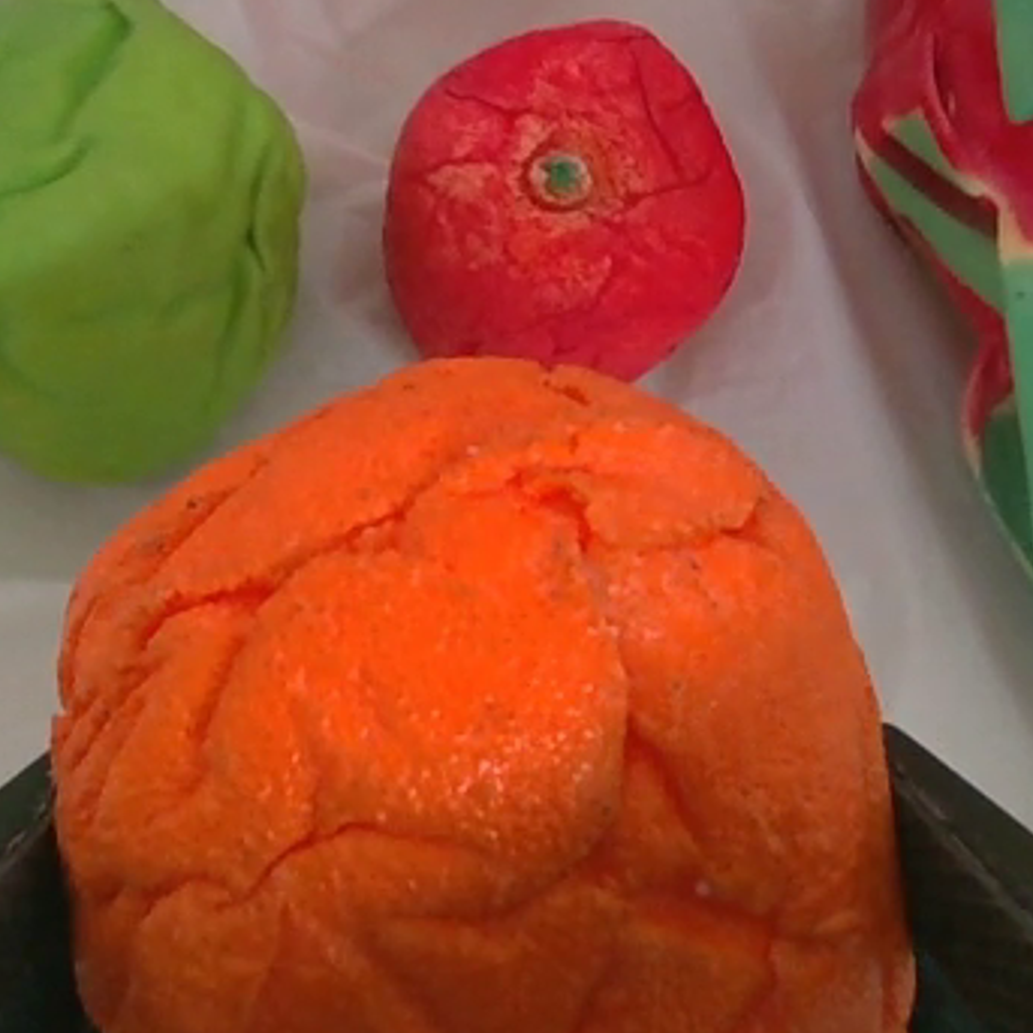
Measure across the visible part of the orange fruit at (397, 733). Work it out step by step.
Actual size ≈ 5.5 cm
Endpoints: (55, 733), (877, 733)
Size in the image = 877 - 55 = 822 px
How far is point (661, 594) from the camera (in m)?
0.074
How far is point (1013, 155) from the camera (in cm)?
17.1
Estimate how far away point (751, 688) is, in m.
0.072
